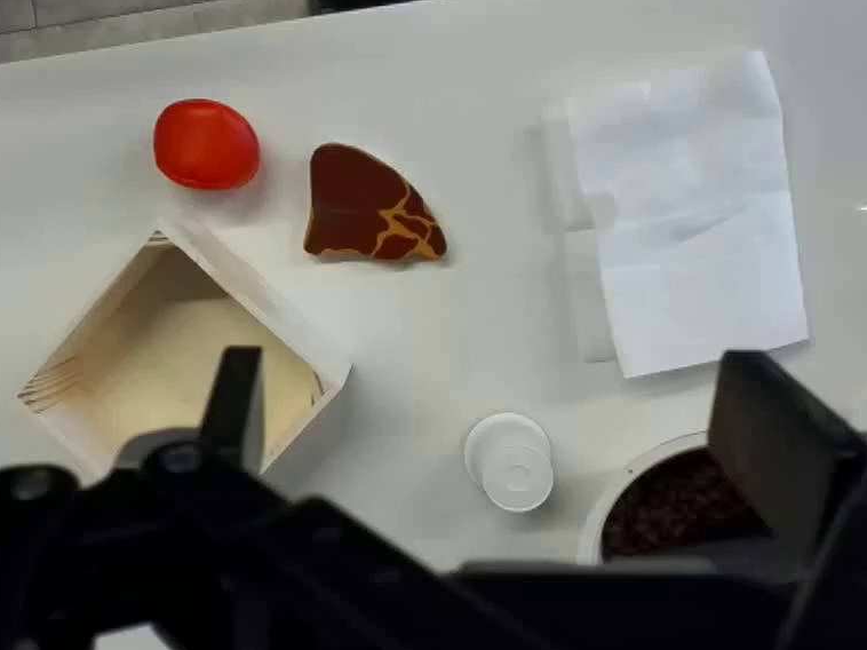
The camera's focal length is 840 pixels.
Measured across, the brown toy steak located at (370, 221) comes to 2.6 in.
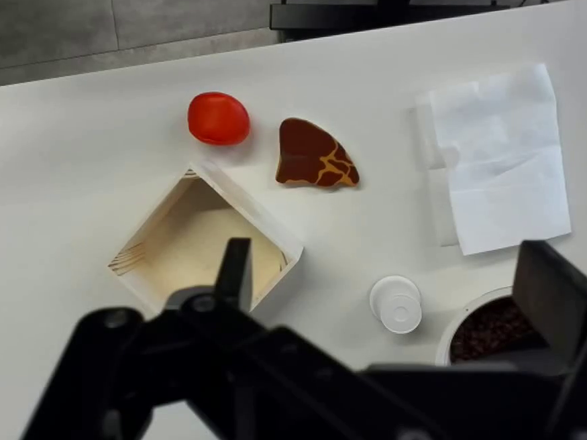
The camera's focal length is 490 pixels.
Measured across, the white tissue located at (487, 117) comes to 4.7 in.
